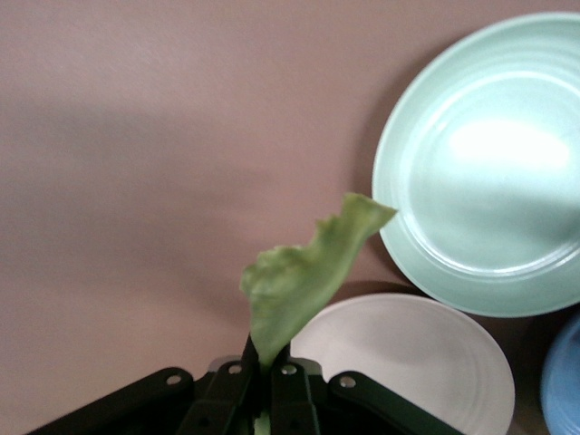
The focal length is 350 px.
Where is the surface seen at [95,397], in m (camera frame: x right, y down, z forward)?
(-0.187, 0.167, 0.330)

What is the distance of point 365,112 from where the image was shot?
9.90 inches

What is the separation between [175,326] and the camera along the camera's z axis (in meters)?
0.305

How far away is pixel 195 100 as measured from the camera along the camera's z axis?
25.6cm

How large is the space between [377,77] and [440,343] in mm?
213

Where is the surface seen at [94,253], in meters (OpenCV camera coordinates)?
(-0.166, 0.027, 0.292)

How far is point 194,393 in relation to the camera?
0.113 metres

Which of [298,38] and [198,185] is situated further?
[198,185]

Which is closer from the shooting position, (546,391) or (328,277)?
(328,277)

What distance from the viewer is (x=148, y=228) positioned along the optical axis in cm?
28.4

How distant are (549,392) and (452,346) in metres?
0.078

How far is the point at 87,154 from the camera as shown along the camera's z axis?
10.66 inches

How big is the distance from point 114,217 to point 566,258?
1.134 ft

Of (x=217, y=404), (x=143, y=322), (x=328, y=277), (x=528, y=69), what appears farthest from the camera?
(x=143, y=322)

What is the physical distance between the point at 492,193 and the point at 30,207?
1.183 ft

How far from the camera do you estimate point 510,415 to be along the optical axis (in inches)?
10.91

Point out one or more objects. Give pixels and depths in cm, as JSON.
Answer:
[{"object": "green lettuce leaf", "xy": [304, 272], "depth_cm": 13.5}, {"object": "beige plate", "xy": [416, 362], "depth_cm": 29.3}]

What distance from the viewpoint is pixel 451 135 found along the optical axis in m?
0.244
